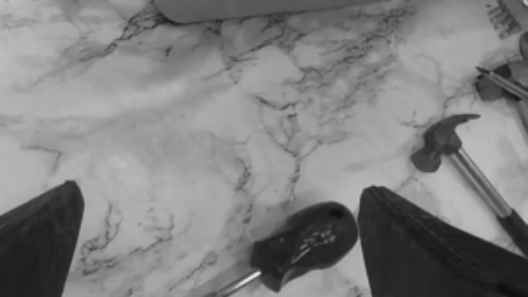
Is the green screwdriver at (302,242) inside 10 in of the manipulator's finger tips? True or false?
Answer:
true
